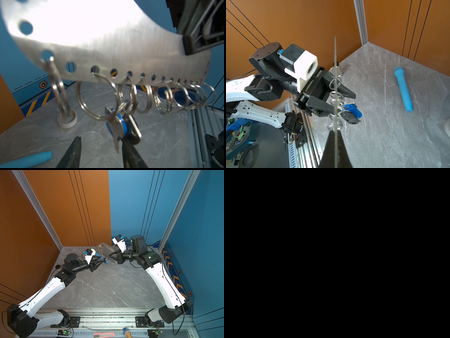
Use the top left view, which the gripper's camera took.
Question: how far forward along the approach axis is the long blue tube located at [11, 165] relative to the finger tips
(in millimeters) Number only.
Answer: 129

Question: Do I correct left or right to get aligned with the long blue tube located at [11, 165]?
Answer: left

